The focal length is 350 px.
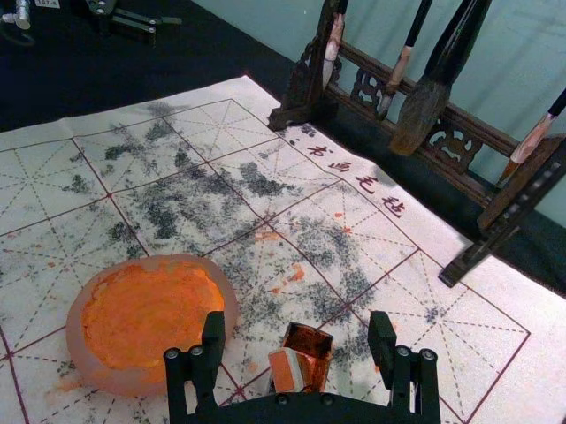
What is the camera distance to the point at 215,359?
141 millimetres

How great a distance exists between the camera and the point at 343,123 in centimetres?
44.2

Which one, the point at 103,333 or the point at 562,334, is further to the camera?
the point at 562,334

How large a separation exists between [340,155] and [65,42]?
429 mm

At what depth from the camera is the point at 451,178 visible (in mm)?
301

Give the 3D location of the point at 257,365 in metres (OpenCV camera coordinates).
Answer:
(-0.015, 0.098, 0.221)

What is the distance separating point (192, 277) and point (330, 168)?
20.1cm

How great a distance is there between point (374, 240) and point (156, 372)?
0.202 metres

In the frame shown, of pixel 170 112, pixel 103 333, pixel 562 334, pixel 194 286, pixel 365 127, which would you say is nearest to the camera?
pixel 103 333

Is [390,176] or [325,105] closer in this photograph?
[390,176]

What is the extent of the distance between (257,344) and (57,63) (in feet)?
1.495

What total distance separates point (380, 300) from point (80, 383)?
0.207 m

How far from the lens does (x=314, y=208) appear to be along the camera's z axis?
1.060 ft

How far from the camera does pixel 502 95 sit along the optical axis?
359mm

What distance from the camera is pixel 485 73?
14.30 inches

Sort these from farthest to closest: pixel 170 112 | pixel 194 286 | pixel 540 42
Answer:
pixel 170 112, pixel 540 42, pixel 194 286

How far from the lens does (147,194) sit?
0.313 m

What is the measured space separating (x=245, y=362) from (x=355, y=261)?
120 mm

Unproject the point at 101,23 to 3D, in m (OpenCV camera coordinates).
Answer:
(-0.156, -0.165, 0.300)

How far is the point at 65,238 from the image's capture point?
0.268m

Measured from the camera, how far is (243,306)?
0.248 m

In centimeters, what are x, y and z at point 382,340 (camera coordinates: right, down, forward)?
(4.3, 5.4, 14.6)

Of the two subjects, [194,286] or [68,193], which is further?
[68,193]
